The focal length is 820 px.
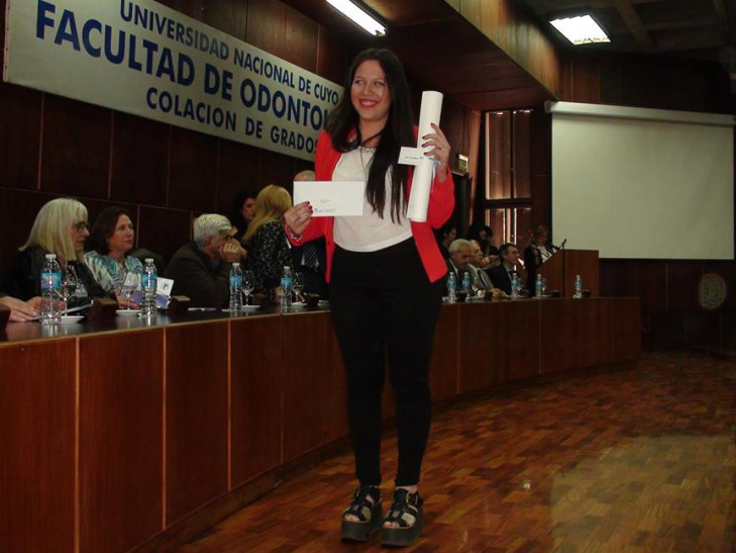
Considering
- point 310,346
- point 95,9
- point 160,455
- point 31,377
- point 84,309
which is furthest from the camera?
point 95,9

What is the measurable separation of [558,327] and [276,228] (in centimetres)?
324

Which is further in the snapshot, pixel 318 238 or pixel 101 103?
pixel 101 103

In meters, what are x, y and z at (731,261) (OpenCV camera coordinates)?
(4.13, -0.17, 9.39)

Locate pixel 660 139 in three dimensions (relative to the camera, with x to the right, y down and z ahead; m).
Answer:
(3.34, -1.57, 9.43)

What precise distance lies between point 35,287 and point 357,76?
1494mm

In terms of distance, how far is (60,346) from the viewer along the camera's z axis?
153 centimetres

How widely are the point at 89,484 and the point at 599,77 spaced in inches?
349

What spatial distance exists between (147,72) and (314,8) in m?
1.87

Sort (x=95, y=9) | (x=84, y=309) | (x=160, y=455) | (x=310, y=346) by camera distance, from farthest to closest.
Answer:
(x=95, y=9) > (x=310, y=346) > (x=84, y=309) > (x=160, y=455)

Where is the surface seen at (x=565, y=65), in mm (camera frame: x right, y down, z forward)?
(2237, -2385, 9334)

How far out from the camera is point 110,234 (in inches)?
134

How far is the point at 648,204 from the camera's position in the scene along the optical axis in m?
9.35

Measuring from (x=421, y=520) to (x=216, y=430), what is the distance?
60 cm

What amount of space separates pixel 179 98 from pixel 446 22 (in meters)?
2.48

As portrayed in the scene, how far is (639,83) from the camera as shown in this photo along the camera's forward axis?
948 centimetres

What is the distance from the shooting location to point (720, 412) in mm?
4615

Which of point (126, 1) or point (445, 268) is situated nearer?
point (445, 268)

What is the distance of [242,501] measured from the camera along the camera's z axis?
8.08 ft

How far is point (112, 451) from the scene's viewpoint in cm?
171

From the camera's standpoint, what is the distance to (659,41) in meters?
8.98

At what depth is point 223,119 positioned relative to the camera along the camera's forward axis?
15.8ft

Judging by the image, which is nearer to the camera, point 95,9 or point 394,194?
point 394,194
